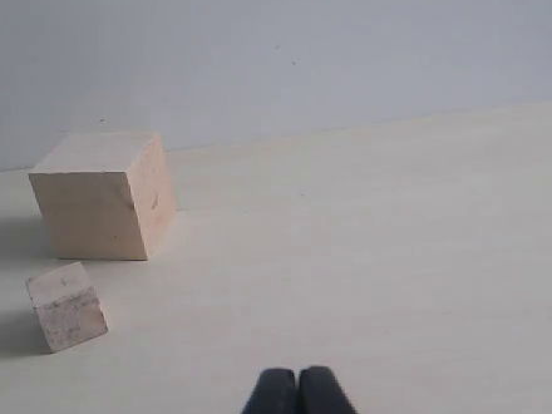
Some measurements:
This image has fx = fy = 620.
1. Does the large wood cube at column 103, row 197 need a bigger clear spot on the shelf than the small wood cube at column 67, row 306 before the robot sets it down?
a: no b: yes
b: yes
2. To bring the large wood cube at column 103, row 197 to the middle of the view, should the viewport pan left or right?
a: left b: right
a: left
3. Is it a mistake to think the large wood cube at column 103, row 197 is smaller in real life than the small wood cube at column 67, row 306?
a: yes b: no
a: yes
